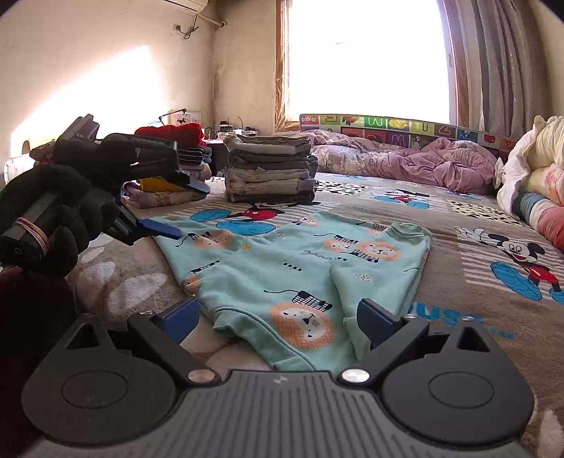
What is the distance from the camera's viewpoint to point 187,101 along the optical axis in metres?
2.044

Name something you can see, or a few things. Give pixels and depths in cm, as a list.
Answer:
- green sweatshirt (303, 267): 32.4 cm

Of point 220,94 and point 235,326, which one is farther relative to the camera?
point 220,94

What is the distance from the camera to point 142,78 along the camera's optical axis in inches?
62.98

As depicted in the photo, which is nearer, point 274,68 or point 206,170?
point 206,170

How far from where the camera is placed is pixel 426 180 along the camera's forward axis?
50.30 inches

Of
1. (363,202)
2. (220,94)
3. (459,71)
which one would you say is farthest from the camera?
(220,94)

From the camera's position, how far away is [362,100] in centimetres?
172.5

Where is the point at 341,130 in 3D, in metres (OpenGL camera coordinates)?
(0.463, 0.796, -1.793)

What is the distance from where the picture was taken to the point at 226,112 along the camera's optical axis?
2274mm

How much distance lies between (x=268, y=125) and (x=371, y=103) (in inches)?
34.77

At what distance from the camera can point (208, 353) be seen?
0.658ft

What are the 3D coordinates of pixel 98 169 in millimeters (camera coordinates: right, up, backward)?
(-166, 63, -196)

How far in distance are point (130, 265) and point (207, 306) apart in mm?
171

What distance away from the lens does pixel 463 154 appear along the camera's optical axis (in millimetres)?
1208

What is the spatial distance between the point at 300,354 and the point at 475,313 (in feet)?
0.659

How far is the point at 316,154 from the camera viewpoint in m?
1.606

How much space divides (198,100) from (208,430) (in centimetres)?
260.3
